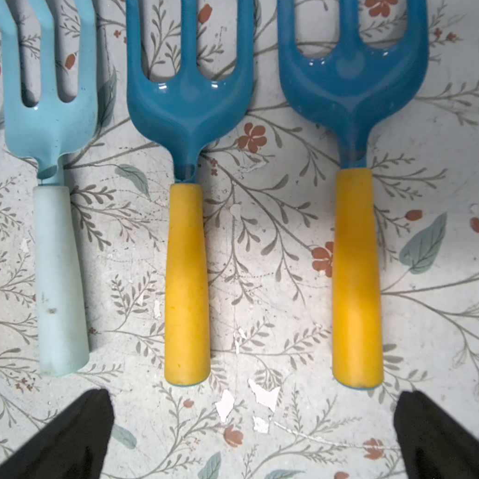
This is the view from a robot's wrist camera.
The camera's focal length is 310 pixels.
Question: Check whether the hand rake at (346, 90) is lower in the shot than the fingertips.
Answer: No.

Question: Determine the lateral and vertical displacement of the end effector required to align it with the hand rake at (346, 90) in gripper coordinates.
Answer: The in-plane displacement from the gripper axis to the hand rake at (346, 90) amounts to 4.4 centimetres right and 7.6 centimetres up.

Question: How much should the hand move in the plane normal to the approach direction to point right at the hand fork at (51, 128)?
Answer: The gripper should go 12.5 centimetres left and 5.4 centimetres up.

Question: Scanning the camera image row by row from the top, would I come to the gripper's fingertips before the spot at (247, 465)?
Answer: Yes.

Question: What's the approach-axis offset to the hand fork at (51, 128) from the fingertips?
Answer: Looks like 12.9 centimetres.

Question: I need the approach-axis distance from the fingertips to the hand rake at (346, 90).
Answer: That'd be 11.1 centimetres.

